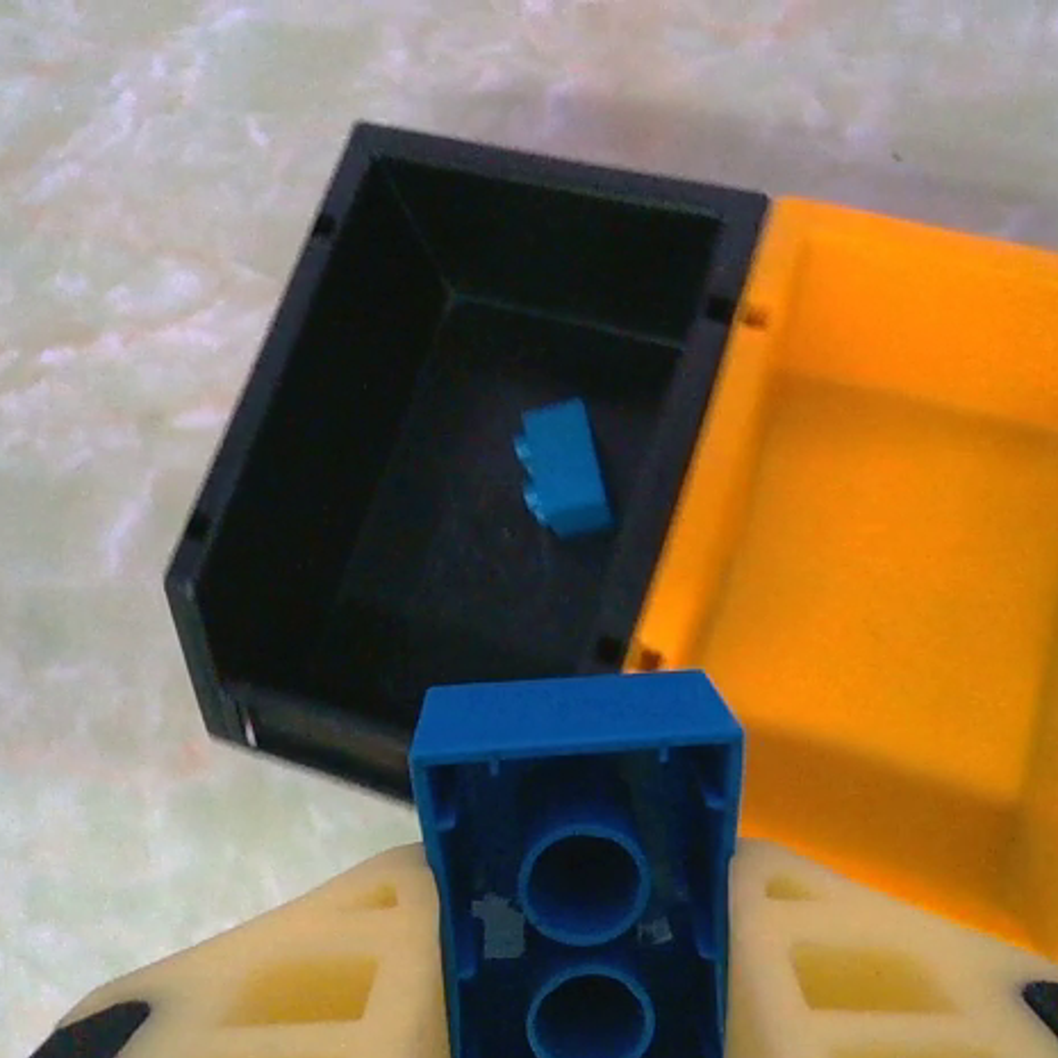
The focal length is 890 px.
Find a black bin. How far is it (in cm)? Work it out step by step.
Position in the image: (287, 490)
Edge pixels: (341, 777), (548, 157)
Size in pixels = √((548 - 341)² + (777 - 157)²) = 654 px
Physical size ≈ 18.2 cm
Depth = focal length × physical size / size in pixels = 890 × 18.2 / 654 = 24.8 cm
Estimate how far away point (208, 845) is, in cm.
28.9
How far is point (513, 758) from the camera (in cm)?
9.4
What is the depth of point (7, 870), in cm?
29.8
